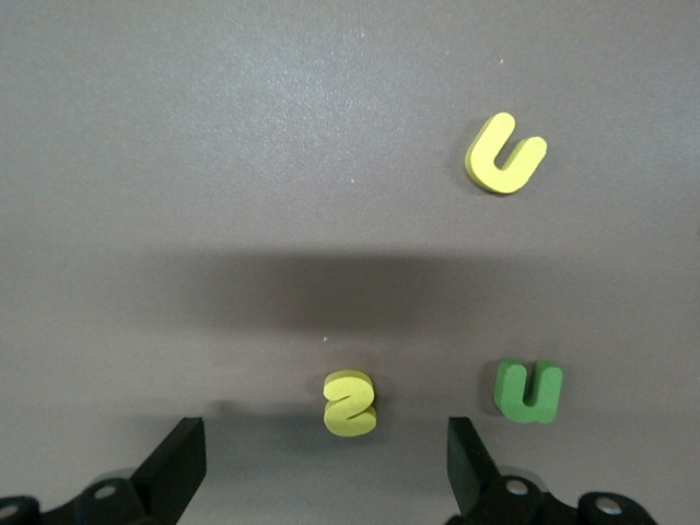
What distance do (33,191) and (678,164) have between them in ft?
0.772

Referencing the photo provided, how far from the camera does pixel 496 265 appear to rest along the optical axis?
0.527 ft

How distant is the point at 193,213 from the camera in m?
0.151

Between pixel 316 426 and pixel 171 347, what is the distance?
6.4cm

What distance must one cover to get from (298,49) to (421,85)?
44 millimetres

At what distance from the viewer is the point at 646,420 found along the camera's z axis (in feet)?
0.575

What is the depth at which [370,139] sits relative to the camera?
15.1cm

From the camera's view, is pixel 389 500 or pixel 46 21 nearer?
pixel 46 21

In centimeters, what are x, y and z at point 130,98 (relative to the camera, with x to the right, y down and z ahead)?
(-7.6, -5.8, 14.4)

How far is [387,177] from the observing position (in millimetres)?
153

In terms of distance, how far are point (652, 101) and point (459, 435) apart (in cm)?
13.8

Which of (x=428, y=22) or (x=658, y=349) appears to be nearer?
(x=428, y=22)

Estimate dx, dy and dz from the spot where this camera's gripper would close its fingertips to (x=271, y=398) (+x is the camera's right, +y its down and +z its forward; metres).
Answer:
(-0.021, -0.011, 0.000)

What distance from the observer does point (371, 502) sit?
0.175 m

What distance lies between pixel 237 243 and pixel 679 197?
0.550 feet

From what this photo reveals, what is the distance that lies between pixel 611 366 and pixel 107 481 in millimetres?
179

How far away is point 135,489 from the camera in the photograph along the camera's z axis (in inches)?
4.36

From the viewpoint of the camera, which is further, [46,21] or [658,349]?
[658,349]

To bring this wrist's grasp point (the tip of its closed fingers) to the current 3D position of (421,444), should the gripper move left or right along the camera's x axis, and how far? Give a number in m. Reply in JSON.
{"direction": "right", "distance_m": 0.038}

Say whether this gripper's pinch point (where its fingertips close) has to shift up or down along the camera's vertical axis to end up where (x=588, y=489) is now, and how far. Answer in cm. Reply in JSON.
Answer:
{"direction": "down", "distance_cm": 3.3}

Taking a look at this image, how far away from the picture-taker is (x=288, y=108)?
0.147 metres

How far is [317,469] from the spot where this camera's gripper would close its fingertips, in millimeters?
21

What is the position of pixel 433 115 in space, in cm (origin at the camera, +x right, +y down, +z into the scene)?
(2.9, -5.4, 15.0)

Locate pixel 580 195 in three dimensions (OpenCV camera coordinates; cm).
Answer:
(8.5, -2.7, 15.8)

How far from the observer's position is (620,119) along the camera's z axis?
6.07 inches
